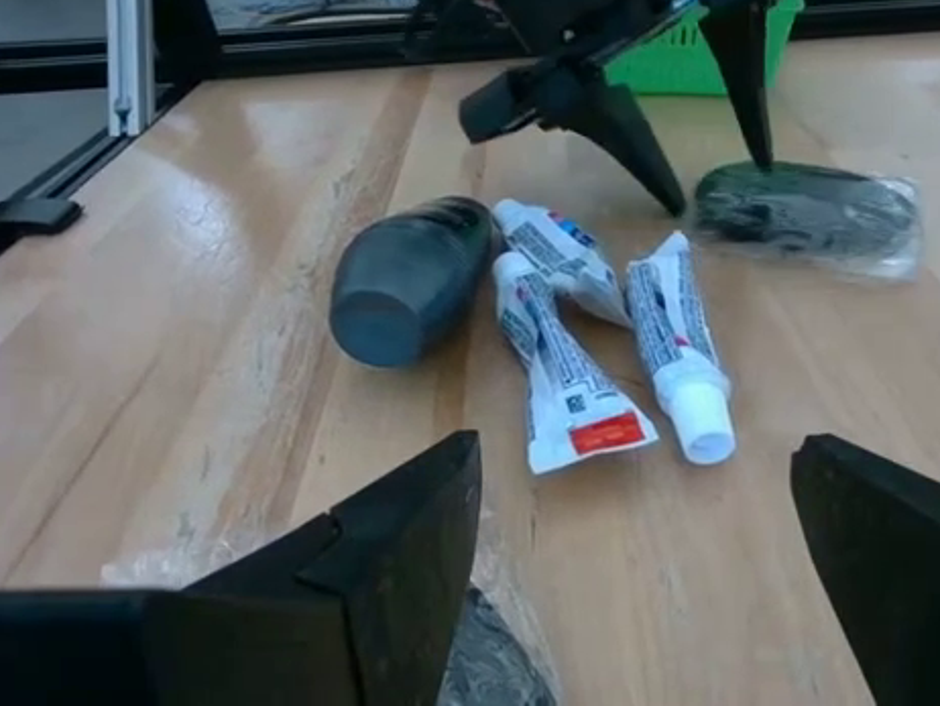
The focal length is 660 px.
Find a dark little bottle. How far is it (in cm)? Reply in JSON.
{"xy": [412, 267], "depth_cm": 21.4}
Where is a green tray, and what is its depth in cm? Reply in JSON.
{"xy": [670, 66], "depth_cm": 41.1}
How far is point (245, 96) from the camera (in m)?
0.47
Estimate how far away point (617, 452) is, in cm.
19.9
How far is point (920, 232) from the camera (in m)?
0.29
